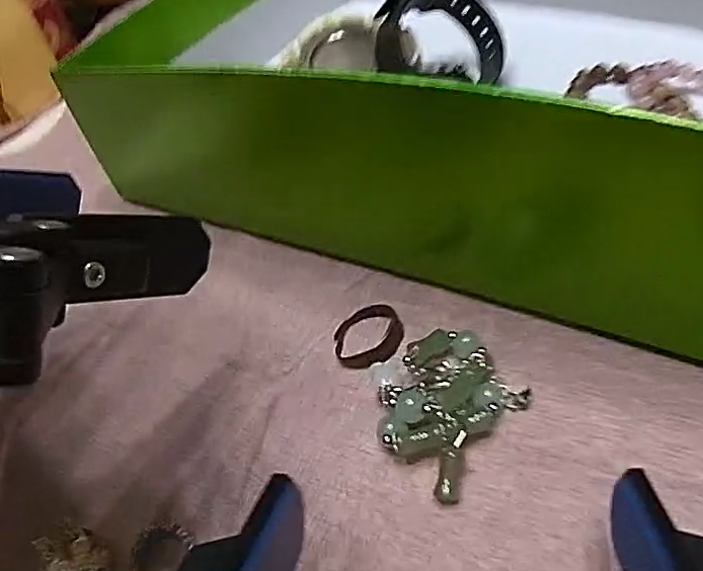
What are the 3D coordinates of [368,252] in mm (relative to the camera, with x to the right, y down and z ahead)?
(5, -10, 195)

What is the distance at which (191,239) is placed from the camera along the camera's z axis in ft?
0.477

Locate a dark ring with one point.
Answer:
[363, 334]

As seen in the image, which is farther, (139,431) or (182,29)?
(182,29)

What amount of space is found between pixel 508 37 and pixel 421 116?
0.594ft

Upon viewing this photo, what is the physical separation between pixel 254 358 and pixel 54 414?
8.0 cm

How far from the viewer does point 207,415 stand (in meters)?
0.182

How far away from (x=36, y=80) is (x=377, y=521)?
1.324ft

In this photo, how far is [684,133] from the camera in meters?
0.102

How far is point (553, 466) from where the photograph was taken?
0.463 feet

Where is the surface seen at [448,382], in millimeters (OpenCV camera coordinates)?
(25, 25, 160)

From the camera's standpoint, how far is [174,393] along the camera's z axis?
0.627 ft

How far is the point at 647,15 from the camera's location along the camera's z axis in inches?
10.56

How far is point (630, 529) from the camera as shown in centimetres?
9.6

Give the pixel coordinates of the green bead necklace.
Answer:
[453, 407]

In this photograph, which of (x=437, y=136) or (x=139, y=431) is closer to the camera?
(x=437, y=136)

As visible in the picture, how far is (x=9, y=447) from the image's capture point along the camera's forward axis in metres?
0.196

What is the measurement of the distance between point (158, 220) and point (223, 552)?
7.6cm

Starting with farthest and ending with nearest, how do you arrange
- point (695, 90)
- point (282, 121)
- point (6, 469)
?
point (695, 90), point (6, 469), point (282, 121)
